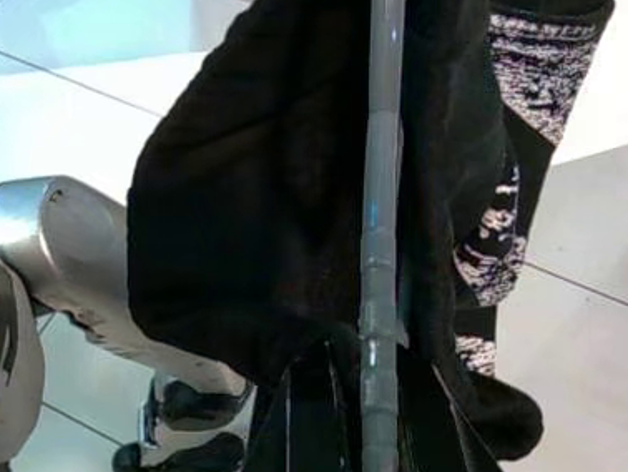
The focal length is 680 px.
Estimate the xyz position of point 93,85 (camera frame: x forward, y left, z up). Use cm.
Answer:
(106.3, 34.7, 23.7)

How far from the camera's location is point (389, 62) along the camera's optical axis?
0.303 ft

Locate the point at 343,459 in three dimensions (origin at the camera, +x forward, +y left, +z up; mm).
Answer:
(72, -3, -24)

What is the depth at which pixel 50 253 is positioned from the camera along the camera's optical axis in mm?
390

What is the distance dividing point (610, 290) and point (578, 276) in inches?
1.86

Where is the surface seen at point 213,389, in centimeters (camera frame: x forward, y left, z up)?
(63.3, 9.6, -14.6)

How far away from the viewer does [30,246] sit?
38.4cm

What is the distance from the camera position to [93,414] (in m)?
0.899

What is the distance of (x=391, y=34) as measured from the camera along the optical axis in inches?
3.62

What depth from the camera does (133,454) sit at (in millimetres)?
850

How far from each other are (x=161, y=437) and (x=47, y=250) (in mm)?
399

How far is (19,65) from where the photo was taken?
107.3 cm

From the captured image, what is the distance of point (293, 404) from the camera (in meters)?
0.080

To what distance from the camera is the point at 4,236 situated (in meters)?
0.381
